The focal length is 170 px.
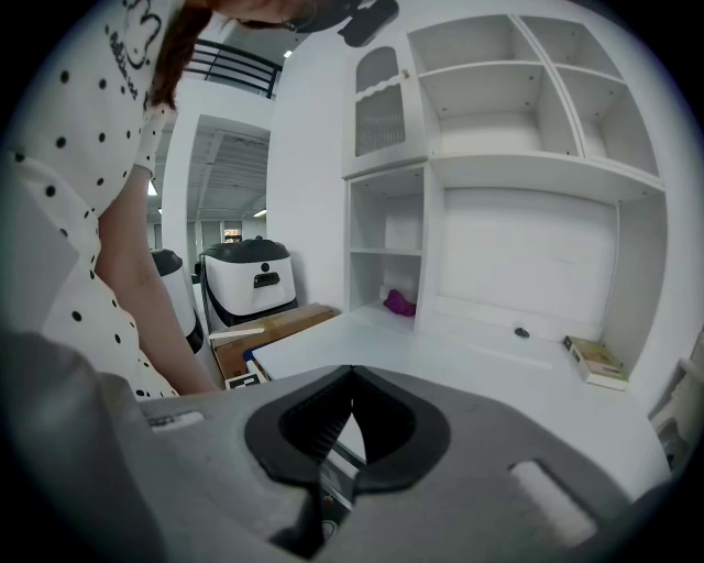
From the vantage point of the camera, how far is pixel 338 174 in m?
0.831

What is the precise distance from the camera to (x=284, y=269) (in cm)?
100.6

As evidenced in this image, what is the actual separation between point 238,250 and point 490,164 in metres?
1.099

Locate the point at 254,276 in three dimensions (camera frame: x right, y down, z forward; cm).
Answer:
(-54.7, -3.0, 83.3)

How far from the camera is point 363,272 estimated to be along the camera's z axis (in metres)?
0.664

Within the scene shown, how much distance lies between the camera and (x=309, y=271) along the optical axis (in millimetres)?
1146

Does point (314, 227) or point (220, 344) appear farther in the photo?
point (314, 227)

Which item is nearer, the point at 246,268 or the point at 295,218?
the point at 246,268

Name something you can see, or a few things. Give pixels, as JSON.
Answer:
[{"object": "small book", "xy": [595, 361]}]

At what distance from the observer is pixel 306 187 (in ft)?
3.401

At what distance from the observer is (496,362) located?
32.1 centimetres

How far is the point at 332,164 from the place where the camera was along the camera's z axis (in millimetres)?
843

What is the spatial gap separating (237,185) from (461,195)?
4.171m

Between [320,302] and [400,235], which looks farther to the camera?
[320,302]

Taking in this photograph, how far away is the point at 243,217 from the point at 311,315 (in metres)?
5.224

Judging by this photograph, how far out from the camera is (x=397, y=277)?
745mm

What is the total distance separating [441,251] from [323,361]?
54.0 centimetres

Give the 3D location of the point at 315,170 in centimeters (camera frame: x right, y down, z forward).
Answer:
(-25.6, -72.6, 95.3)
